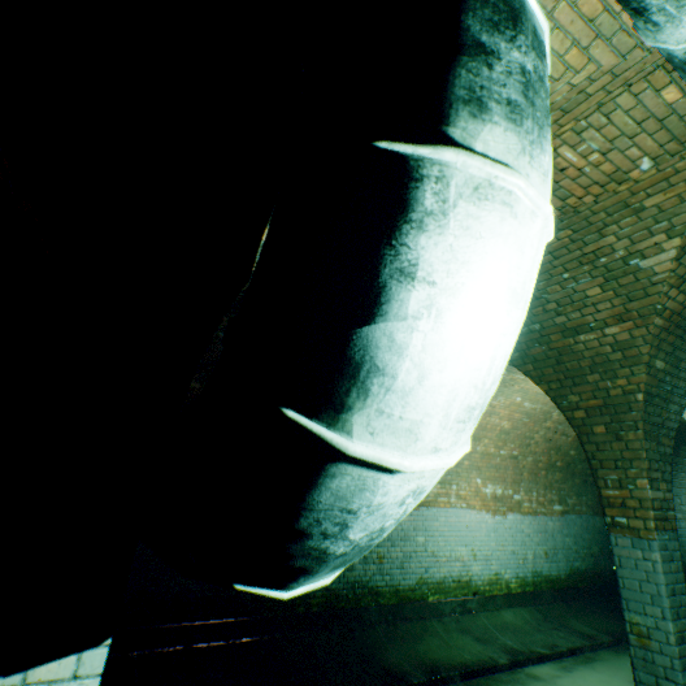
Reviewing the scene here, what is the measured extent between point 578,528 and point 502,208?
1323 cm

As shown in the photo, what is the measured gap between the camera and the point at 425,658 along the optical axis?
6.97 meters

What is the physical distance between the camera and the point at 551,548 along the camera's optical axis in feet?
34.4

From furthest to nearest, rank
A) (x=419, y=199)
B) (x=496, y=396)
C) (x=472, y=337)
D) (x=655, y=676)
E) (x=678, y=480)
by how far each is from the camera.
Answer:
(x=678, y=480) > (x=496, y=396) > (x=655, y=676) > (x=472, y=337) > (x=419, y=199)

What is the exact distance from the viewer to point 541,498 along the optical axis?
10684 millimetres

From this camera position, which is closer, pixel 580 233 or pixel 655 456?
pixel 580 233

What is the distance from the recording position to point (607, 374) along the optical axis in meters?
4.31

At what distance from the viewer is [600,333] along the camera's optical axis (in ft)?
13.7

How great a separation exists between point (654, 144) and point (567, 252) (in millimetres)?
1237

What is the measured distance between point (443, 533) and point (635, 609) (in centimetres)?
511

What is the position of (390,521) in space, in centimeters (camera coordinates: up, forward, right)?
(-38, 92, 11)

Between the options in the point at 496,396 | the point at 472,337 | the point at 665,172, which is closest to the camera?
the point at 472,337

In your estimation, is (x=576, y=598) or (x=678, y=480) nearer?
(x=576, y=598)

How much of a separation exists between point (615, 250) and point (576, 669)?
24.7 feet

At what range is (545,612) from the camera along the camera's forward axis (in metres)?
9.33

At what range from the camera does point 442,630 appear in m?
7.83

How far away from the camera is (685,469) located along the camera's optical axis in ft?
46.9

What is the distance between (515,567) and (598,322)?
7826 millimetres

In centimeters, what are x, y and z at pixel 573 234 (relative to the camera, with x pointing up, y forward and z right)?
(100, 361, 212)

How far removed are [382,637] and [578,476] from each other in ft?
24.4

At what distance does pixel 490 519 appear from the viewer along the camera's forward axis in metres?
9.66

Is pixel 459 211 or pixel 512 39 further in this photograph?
pixel 512 39

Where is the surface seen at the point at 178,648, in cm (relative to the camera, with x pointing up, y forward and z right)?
(-405, 598, -215)
